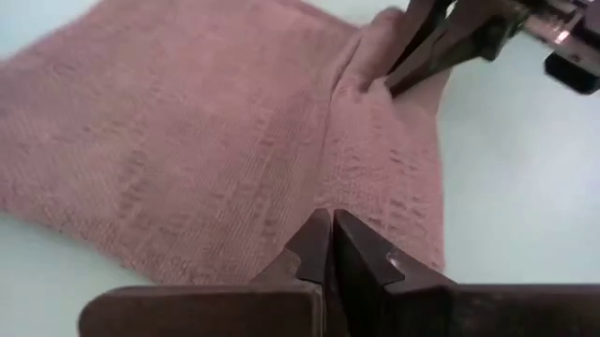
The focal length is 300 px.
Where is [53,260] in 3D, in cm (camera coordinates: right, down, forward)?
(-10.8, 3.9, 13.0)

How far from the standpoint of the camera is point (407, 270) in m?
0.063

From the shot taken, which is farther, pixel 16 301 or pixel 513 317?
pixel 16 301

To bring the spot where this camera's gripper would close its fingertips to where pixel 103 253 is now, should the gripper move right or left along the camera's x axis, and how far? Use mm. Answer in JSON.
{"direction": "left", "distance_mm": 99}

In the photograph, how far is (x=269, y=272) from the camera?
6.3cm

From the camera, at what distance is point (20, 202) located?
135 mm

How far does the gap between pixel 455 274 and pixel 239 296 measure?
18.1cm

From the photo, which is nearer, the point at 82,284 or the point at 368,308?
the point at 368,308

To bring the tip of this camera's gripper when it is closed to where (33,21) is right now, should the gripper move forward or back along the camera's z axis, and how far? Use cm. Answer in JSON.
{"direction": "forward", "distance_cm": 8.5}

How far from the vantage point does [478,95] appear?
0.271 metres

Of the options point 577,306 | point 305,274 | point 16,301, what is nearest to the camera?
point 577,306

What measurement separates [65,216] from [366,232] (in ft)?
0.446

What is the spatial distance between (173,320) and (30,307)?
0.426ft

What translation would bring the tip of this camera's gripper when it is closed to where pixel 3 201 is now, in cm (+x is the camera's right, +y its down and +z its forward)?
(-14.3, -0.6, 2.4)

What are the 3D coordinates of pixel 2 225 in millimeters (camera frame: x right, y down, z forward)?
(-132, 23, 132)

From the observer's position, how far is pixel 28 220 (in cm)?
13.5

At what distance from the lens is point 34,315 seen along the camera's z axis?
0.390 ft

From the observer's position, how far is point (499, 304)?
0.035m

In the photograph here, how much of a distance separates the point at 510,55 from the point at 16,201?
0.406 metres

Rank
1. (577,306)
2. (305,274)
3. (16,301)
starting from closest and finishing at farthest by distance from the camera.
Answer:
(577,306) → (305,274) → (16,301)

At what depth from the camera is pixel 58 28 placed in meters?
0.188

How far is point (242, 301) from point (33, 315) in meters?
0.136

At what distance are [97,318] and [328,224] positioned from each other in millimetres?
65

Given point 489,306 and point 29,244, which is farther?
point 29,244

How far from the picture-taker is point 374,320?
6.3 centimetres

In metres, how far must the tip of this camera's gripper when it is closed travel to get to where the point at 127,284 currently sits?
0.096

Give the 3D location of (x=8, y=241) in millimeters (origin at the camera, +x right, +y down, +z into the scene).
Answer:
(-127, 30, 130)
